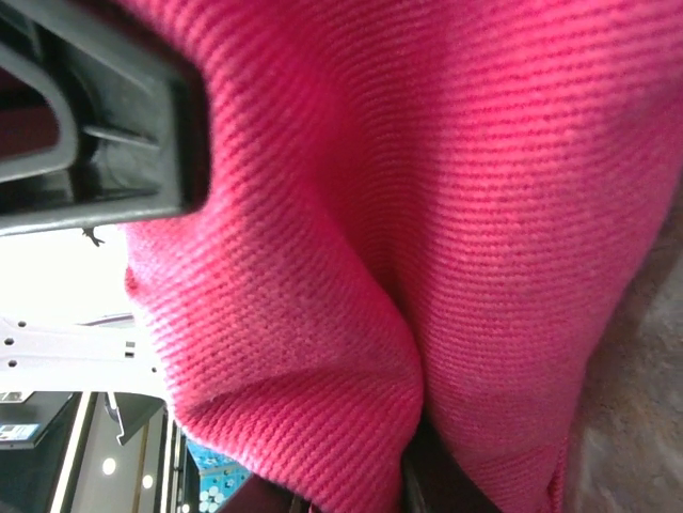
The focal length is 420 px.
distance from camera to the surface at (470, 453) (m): 0.067
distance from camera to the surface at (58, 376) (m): 0.359
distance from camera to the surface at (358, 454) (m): 0.053
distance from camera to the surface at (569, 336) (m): 0.054
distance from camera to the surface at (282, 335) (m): 0.049
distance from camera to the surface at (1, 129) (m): 0.049
